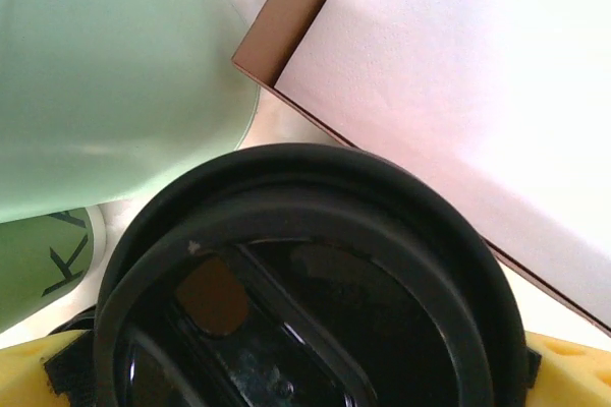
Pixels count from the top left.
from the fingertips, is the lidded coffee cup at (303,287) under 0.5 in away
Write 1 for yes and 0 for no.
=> 0
